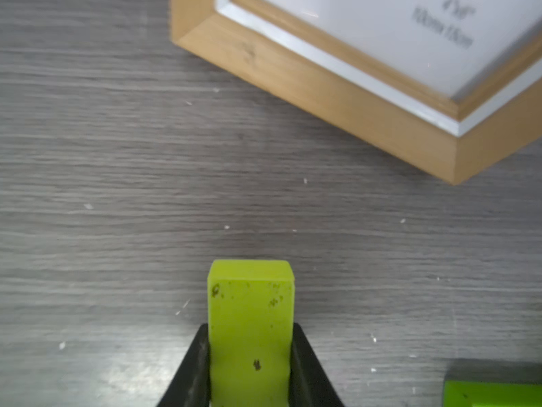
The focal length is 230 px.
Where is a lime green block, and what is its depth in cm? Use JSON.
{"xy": [249, 286], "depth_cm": 7.6}
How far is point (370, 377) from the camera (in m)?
0.11
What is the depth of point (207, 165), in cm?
10.2
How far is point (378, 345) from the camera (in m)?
0.11
